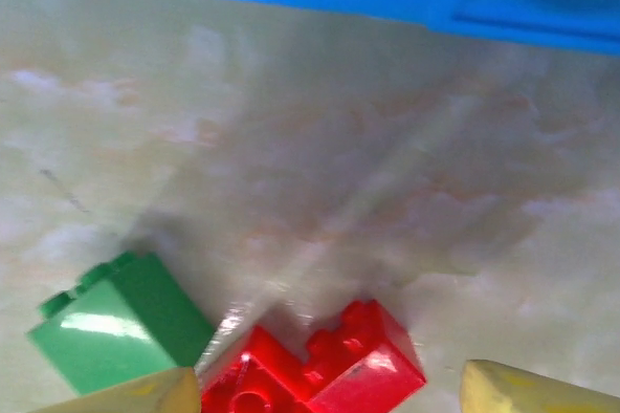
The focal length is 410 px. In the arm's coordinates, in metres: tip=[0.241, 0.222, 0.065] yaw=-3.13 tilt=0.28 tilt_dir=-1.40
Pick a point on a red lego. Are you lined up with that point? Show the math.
Red lego: at (362, 369)
Where the gripper would land: (335, 301)
Error right in the image: about 0.008 m
Error up in the image: about -0.009 m
Image right, in the arm's axes = (cos(yaw), sin(yaw)) = (cos(-3.13), sin(-3.13)) = (-1.000, -0.012)
Image up, in the arm's axes = (-sin(yaw), cos(yaw)) = (0.012, -1.000)
Move = error right * image right + error up * image up = 0.008 * (-1.000, -0.012) + (-0.009) * (0.012, -1.000) = (-0.008, 0.009) m
Target = tip + move = (0.241, 0.222) + (-0.008, 0.009) = (0.233, 0.231) m
Length of the move = sqrt((-0.008)^2 + 0.009^2) = 0.012 m
Lined up (within 0.02 m)? 0.012 < 0.02, so yes
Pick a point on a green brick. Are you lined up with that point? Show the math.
Green brick: at (127, 325)
Where the gripper would land: (335, 301)
Error right in the image: about -0.059 m
Error up in the image: about 0.006 m, after correcting for the viewing angle (in raw pixels, the point is below the landing spot)
Image right, in the arm's axes = (cos(yaw), sin(yaw)) = (cos(-3.13), sin(-3.13)) = (-1.000, -0.012)
Image up, in the arm's axes = (-sin(yaw), cos(yaw)) = (0.012, -1.000)
Move = error right * image right + error up * image up = -0.059 * (-1.000, -0.012) + 0.006 * (0.012, -1.000) = (0.059, -0.005) m
Target = tip + move = (0.241, 0.222) + (0.059, -0.005) = (0.300, 0.217) m
Length of the move = sqrt(0.059^2 + (-0.005)^2) = 0.059 m
Lined up (within 0.02 m)? 0.059 >= 0.02, so no
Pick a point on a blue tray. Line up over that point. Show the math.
Blue tray: at (585, 11)
Where the gripper would land: (335, 301)
Error right in the image: about 0.059 m
Error up in the image: about 0.082 m
Image right, in the arm's axes = (cos(yaw), sin(yaw)) = (cos(-3.13), sin(-3.13)) = (-1.000, -0.012)
Image up, in the arm's axes = (-sin(yaw), cos(yaw)) = (0.012, -1.000)
Move = error right * image right + error up * image up = 0.059 * (-1.000, -0.012) + 0.082 * (0.012, -1.000) = (-0.058, -0.083) m
Target = tip + move = (0.241, 0.222) + (-0.058, -0.083) = (0.183, 0.139) m
Length of the move = sqrt((-0.058)^2 + (-0.083)^2) = 0.101 m
Lined up already (within 0.02 m)? 0.101 >= 0.02, so no
